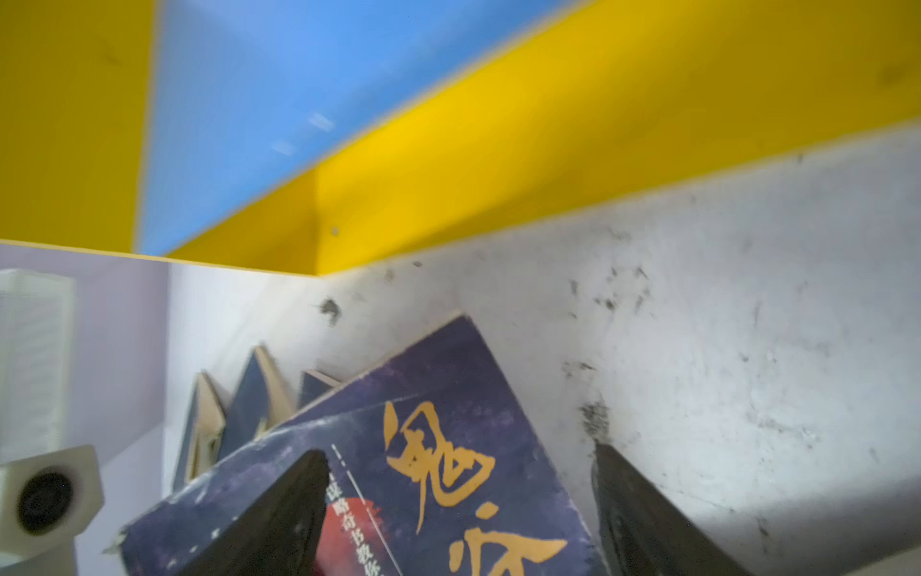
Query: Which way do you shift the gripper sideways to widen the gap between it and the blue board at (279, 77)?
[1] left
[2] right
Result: 2
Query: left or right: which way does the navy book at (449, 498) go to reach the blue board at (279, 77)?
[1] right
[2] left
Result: 2
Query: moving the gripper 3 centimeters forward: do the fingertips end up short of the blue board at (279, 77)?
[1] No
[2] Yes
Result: 2
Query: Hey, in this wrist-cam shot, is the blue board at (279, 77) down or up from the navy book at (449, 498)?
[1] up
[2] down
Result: 1
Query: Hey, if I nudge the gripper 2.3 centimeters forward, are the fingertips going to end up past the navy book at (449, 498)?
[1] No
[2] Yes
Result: 2
